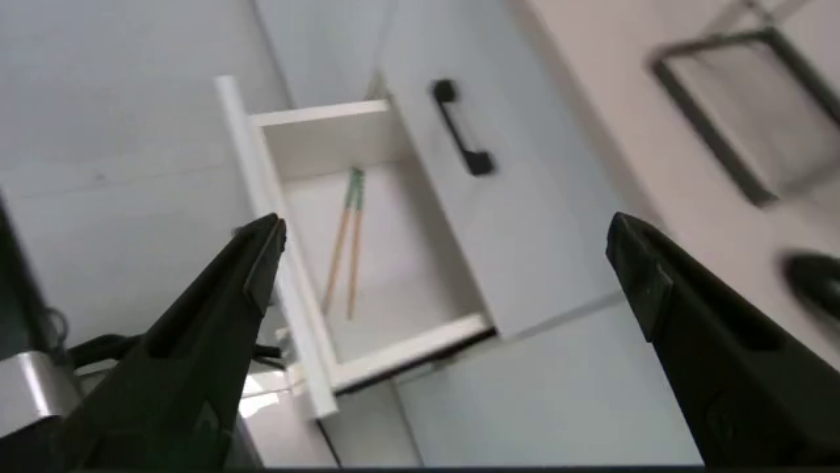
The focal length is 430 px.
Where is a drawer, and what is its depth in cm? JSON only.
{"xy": [418, 315], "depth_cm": 60.8}
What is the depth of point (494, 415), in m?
0.517
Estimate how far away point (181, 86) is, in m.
1.029
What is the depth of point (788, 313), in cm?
23.2
